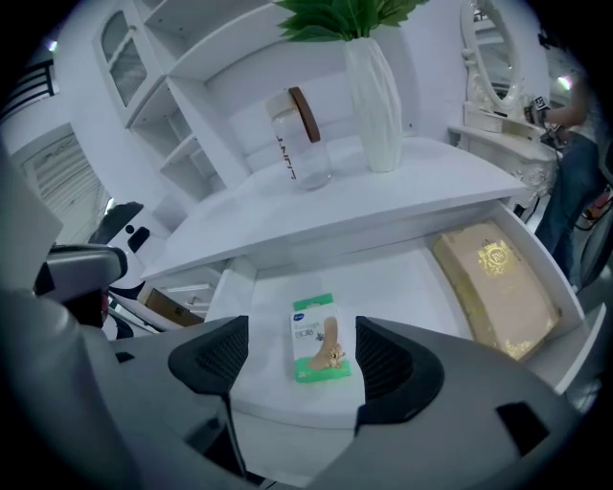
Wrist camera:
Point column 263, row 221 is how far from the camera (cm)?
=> Around 22.0 centimeters.
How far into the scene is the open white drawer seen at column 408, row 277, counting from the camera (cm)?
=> About 20.5 centimeters from the camera.
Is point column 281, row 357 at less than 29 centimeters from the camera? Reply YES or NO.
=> YES
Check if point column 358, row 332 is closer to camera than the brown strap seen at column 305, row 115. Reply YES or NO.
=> YES
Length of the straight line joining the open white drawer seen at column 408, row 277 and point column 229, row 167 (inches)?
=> I get 26.0 inches.
